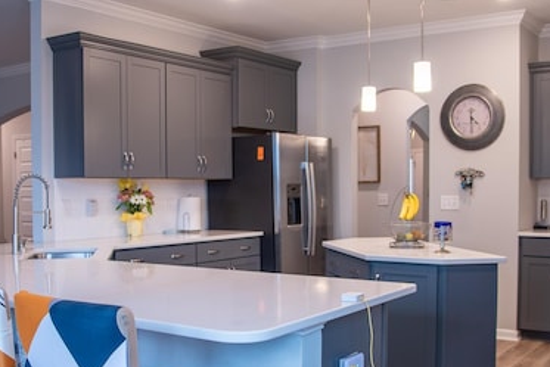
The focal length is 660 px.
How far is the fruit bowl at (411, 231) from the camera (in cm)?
399.6
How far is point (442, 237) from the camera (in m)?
3.729
